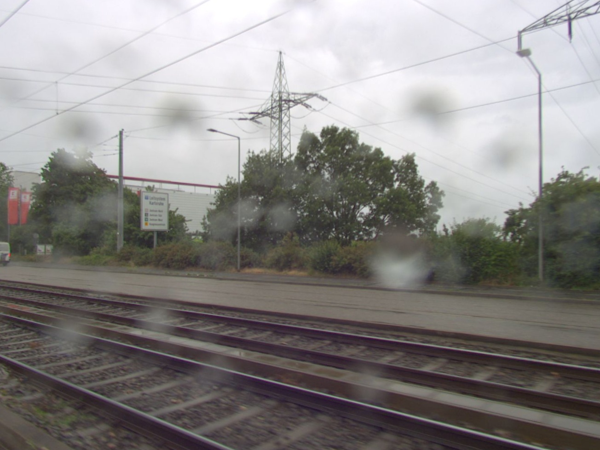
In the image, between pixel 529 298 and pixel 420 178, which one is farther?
pixel 420 178

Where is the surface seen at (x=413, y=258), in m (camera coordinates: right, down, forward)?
(5.30, 1.55, 22.07)

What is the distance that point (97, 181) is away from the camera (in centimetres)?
5824

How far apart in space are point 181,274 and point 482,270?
20262 millimetres

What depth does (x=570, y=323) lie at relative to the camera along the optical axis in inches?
405

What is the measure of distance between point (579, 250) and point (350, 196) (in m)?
17.6

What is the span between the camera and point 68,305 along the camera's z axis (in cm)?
1311

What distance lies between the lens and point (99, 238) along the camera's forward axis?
4887 cm

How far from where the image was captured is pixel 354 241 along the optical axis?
30950mm

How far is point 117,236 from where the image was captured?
41.3m

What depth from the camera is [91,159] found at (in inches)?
2355

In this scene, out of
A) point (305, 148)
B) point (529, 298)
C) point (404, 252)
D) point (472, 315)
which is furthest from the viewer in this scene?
point (305, 148)

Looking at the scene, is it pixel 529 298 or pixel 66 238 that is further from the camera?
pixel 66 238

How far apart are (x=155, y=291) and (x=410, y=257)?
39.0 feet

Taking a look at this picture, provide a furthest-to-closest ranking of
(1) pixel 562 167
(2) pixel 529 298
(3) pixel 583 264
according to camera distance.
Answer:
(1) pixel 562 167, (3) pixel 583 264, (2) pixel 529 298

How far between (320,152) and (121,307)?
26.7 meters

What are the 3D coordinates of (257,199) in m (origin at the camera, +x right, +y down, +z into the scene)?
(-3.93, -2.26, 41.64)

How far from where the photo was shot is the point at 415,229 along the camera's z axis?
32.3 metres

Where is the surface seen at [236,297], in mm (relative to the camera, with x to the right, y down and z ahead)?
(-2096, 2318, 14888)

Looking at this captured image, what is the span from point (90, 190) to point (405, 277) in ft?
148

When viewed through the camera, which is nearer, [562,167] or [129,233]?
[562,167]

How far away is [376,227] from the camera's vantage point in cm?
3317

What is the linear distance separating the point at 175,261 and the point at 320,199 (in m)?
11.1
